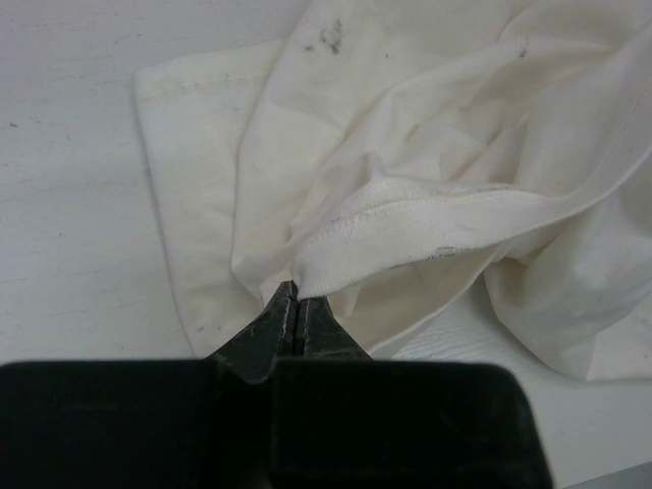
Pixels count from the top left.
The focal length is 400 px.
- What is the distance between the camera and the t-shirt located at [408, 219]?
(1) 0.473 m
(2) 0.130 m
(3) 0.248 m
(4) 0.902 m
- 2
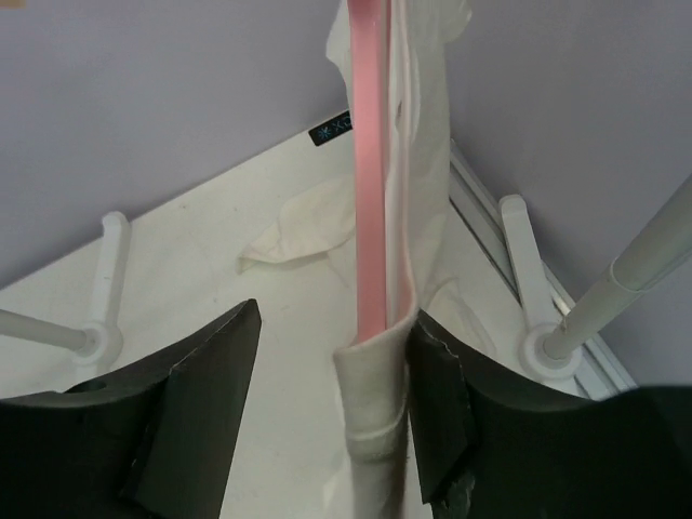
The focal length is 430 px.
- What is the distance between the camera and the spot at pixel [457, 168]?
(1) 0.276 m
(2) 0.574 m
- 2
